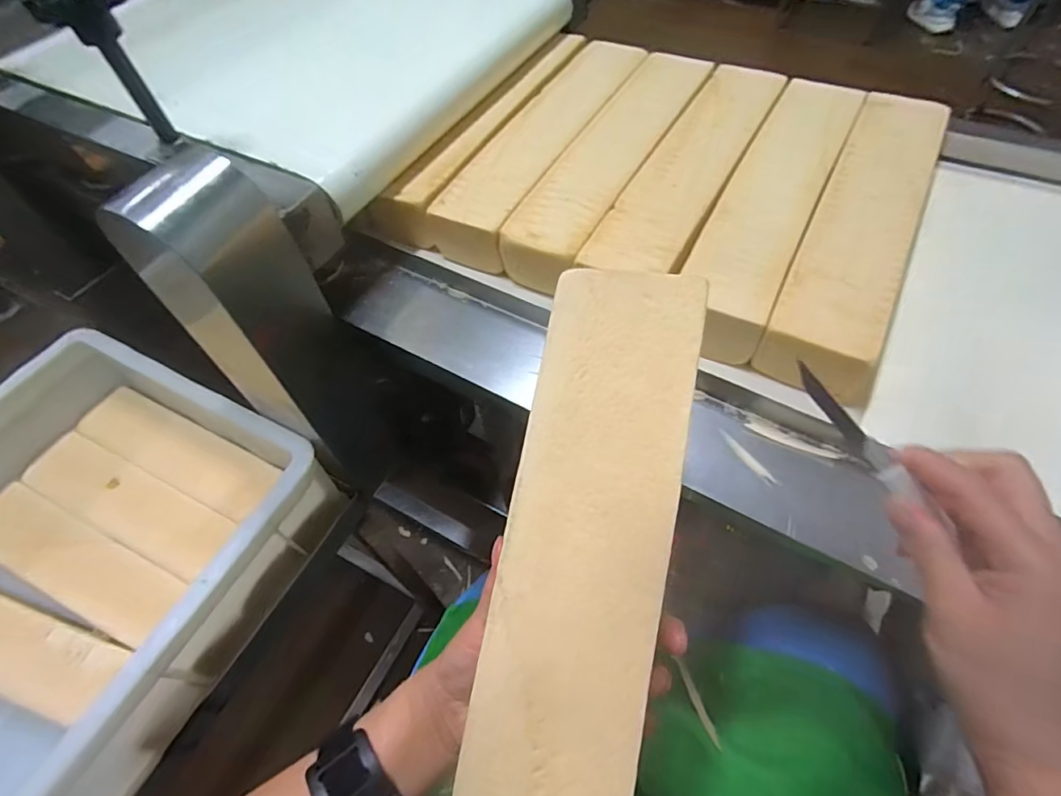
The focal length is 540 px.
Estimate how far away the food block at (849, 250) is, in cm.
47.2
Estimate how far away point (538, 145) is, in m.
0.543
